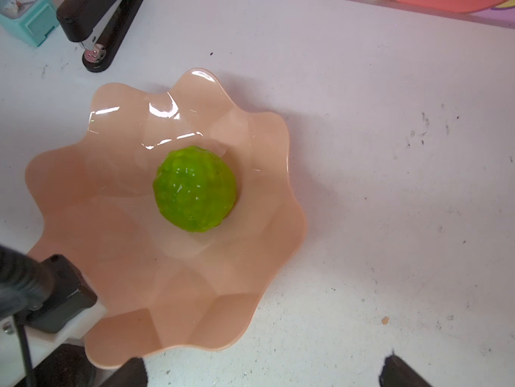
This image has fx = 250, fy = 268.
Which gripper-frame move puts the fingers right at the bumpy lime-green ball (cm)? left by 5.5 / up by 1.7 / forward by 14.2
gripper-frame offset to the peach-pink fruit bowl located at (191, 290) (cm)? left by 6.8 / down by 7.5 / forward by 13.1
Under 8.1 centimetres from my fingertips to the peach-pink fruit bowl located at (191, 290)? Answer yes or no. No
